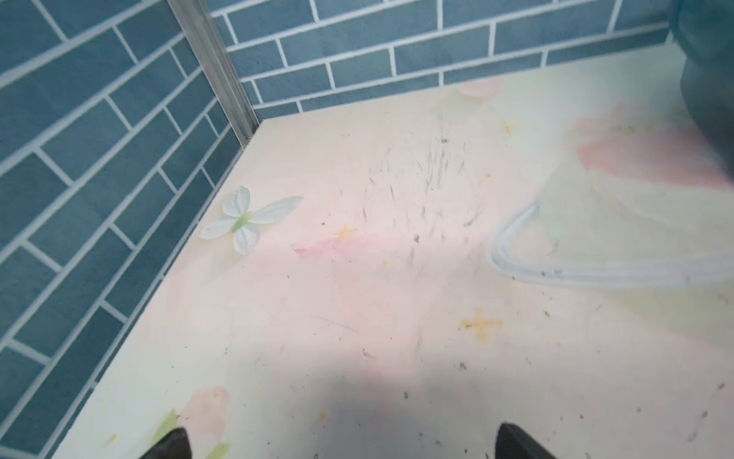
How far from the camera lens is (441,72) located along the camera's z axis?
459 mm

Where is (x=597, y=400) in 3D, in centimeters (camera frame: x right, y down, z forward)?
(11.9, 8.3, 16.5)

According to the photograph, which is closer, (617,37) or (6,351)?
(6,351)

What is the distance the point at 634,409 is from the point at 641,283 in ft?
0.253

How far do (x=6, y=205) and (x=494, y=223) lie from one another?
40.7 centimetres

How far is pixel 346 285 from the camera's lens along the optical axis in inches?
9.65

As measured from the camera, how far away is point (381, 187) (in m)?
0.319

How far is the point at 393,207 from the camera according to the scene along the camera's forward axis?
0.297 metres

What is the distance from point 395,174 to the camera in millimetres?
330

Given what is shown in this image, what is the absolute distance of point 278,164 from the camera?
0.389m

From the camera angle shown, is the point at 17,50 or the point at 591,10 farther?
the point at 591,10

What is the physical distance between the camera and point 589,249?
0.743 ft

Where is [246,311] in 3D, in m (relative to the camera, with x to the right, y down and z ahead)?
(-0.101, 0.064, 0.247)

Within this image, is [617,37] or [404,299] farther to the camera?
[617,37]

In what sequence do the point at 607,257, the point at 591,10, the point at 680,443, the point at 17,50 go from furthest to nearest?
the point at 591,10 > the point at 17,50 > the point at 607,257 > the point at 680,443

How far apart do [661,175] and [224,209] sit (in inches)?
15.60

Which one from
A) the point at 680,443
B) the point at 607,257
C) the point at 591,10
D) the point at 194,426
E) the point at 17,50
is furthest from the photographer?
the point at 591,10

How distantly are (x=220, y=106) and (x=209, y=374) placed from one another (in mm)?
423

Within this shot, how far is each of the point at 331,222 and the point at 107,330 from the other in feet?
0.864

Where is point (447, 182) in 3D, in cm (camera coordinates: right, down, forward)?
(7.5, -3.9, 30.4)

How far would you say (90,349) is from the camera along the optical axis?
28.6 cm

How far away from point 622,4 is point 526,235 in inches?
12.61

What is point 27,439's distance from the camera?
229 mm
